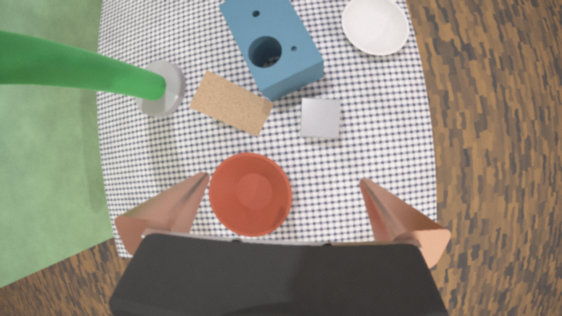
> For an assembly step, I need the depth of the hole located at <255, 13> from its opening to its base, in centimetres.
1 cm.
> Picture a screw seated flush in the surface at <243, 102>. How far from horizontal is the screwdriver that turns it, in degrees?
47°.
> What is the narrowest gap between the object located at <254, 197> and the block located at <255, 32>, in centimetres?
7 cm.
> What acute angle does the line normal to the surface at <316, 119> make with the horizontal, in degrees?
90°.
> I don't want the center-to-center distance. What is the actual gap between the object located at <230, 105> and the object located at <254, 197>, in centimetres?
3 cm.
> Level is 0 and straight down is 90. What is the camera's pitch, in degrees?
81°.
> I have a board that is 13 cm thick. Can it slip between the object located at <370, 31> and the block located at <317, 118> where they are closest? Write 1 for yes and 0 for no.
0
